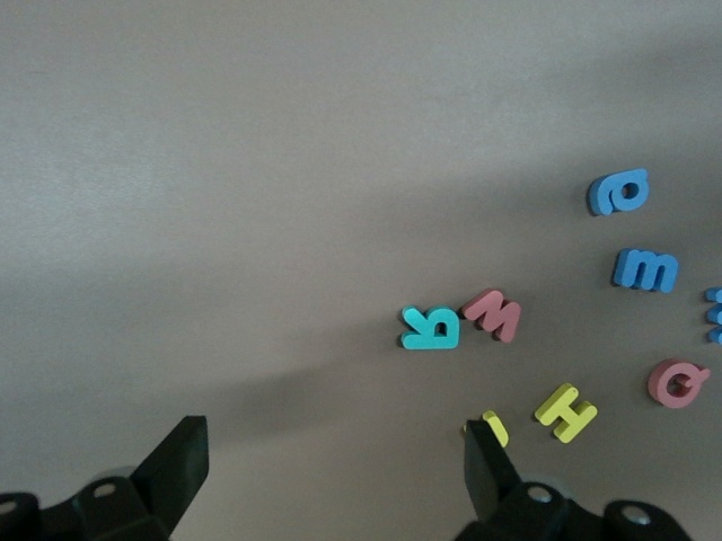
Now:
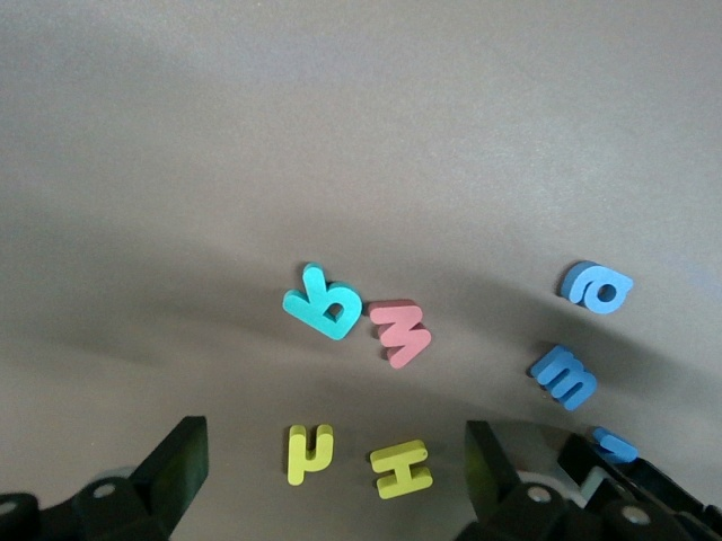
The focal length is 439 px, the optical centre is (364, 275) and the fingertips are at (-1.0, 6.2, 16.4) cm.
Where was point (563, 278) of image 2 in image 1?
[588, 202]
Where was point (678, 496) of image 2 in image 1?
out of view
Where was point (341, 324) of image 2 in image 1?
[450, 334]
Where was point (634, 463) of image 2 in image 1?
out of view
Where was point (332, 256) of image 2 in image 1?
[414, 294]
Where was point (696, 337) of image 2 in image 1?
out of view
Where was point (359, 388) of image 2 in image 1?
[493, 371]
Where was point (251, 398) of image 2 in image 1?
[423, 422]
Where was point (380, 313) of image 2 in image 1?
[472, 311]
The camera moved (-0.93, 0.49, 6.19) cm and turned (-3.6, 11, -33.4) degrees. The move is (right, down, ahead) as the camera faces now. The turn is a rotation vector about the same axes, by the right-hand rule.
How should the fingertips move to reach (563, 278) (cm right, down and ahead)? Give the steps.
In image 1: (588, 202)
Lens distortion: small
Corrected for the turn = (588, 202) rotated by (3.6, -11, 33.4) degrees = (505, 285)
Shift in x = 505 - 563 = -58 px
Pixels from centre = 505 - 364 = 141 px
Depth = (focal length · move right - pixels from centre · move ahead) / shift = (439 · (-0.93) - 141 · 6.19) / (-58) = (-408.27 - 872.79) / (-58) = -1281.06 / (-58) = 22.1 cm
Right of the camera = (x - centre x) · depth / focal length = (563 - 364) · 22.1 / 439 = 10.0 cm
Down from the camera = (y - centre y) · depth / focal length = (278 - 275) · 22.1 / 439 = 0.2 cm
From the fingertips = (right, down, depth) - fingertips = (10.0, 0.2, 22.1) - (-1.0, 6.2, 16.4) = (11.0, -6.0, 5.7) cm
Between the fingers? no
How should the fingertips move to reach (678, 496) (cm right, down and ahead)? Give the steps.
In image 1: out of view, so can't triangulate
Estimated depth ≈ 22.2 cm
Right of the camera ≈ 16.1 cm
Down from the camera ≈ 11.3 cm
From the fingertips = (right, down, depth) - fingertips = (16.1, 11.3, 22.2) - (-1.0, 6.2, 16.4) = (17.1, 5.1, 5.8) cm
Between the fingers? no
